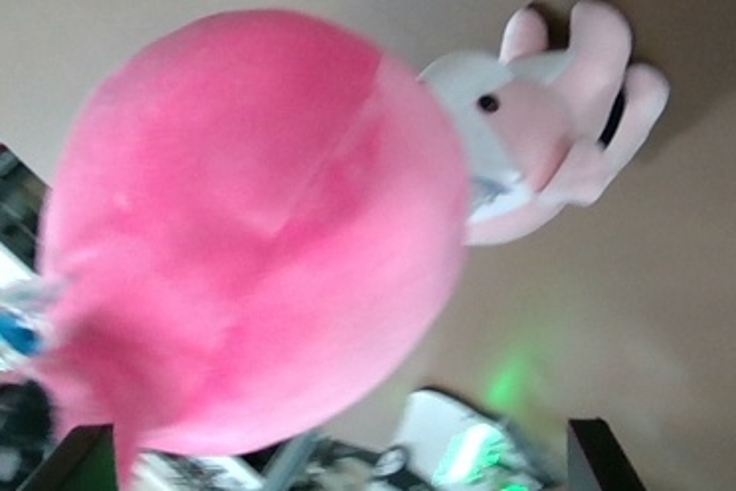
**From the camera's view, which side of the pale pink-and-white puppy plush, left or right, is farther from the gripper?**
Right

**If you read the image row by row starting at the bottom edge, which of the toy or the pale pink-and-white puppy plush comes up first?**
The toy

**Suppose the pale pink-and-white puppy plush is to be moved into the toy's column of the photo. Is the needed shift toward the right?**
No

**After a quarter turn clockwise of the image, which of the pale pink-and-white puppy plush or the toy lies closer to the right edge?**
The pale pink-and-white puppy plush

